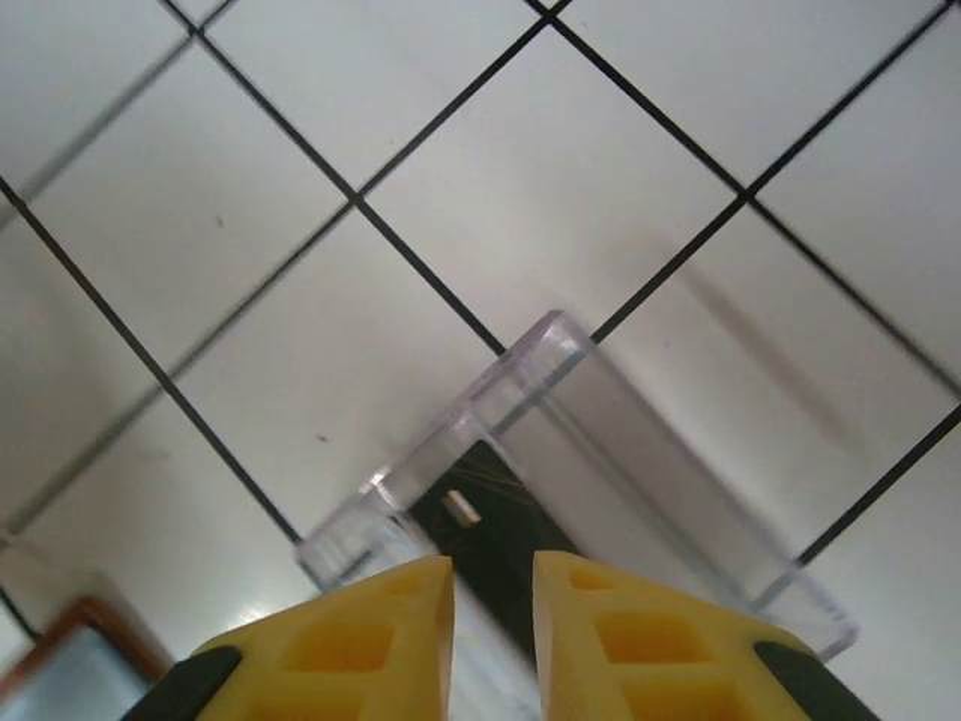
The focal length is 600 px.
<question>Is the wallet located at x=68, y=661 positioned less than 0.4 m from the arm's fingertips? Format: JSON</question>
<answer>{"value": true}</answer>
